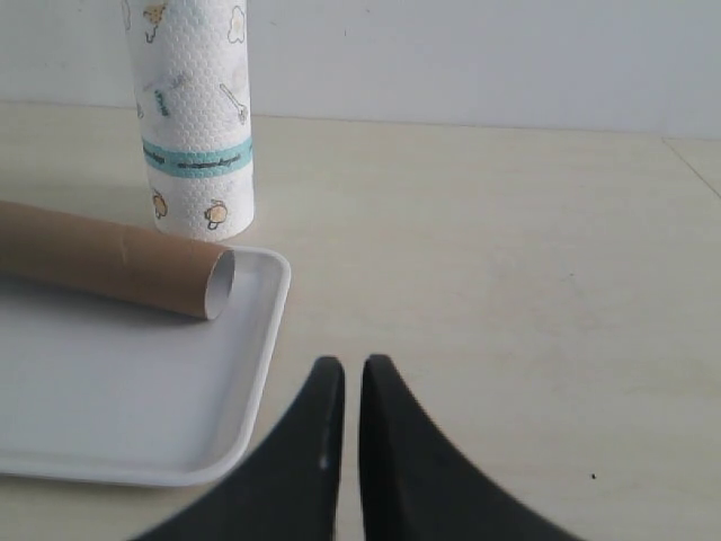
The estimated depth of the surface at [384, 71] from the camera is 63.1 cm.
As the crow flies, the surface at [500, 380] to the surface at [149, 377] is 21.3 cm.
Of the surface at [553, 409] and the surface at [577, 215], the more remote from the camera is the surface at [577, 215].
